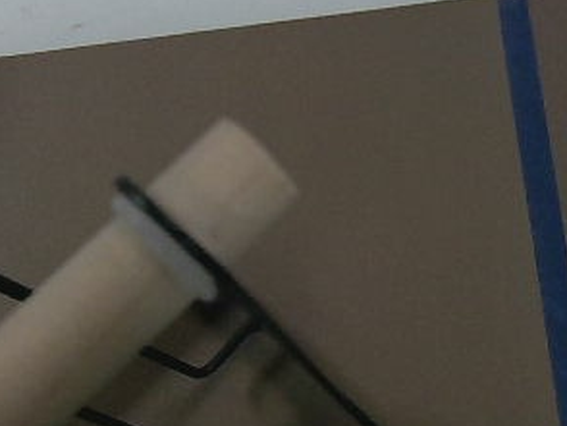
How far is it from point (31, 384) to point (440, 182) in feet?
0.693

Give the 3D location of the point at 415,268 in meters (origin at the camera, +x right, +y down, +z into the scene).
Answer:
(0.042, 0.018, 0.285)

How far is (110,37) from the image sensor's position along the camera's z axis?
1.526 ft

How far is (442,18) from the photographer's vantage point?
315mm

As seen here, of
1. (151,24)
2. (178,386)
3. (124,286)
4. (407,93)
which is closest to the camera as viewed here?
(124,286)

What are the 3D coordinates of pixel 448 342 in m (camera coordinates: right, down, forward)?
(0.051, 0.040, 0.275)

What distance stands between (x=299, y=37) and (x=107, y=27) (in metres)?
0.177

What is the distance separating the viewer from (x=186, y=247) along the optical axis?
0.338 feet

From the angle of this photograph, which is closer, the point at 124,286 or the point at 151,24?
the point at 124,286

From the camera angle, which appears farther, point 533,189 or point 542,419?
point 533,189

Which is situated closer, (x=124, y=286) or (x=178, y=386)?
(x=124, y=286)

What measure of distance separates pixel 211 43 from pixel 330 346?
120mm

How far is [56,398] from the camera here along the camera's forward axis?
0.102m

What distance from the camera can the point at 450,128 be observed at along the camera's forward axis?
11.82 inches

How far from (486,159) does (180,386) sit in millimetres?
124

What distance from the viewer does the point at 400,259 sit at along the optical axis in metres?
0.287

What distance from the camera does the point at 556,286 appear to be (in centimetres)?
27.6

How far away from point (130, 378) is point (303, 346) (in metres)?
0.057

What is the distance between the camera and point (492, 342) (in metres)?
0.273

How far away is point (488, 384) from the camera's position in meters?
0.268

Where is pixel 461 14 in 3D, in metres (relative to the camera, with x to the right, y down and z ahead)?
(0.062, -0.069, 0.314)

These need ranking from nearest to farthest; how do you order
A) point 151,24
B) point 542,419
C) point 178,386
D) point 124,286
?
point 124,286, point 542,419, point 178,386, point 151,24

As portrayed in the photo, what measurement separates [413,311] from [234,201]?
0.604 ft
